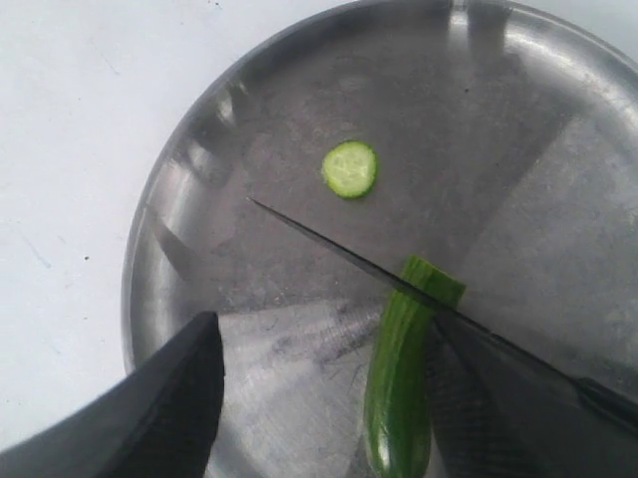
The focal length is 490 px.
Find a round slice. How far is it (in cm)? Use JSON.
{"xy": [349, 169], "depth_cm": 20.9}
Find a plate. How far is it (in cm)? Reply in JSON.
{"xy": [494, 112], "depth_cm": 22.1}
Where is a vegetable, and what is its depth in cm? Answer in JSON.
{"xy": [395, 402], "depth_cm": 17.2}
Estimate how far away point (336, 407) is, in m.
0.19
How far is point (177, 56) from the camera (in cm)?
22.8
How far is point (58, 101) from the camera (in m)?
0.22
